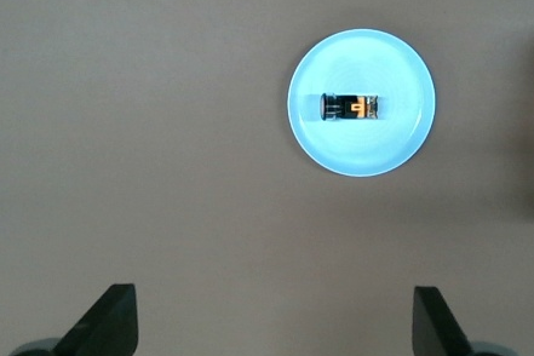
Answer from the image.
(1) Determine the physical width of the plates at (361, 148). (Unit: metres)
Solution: 0.188
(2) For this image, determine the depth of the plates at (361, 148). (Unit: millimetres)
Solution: 610
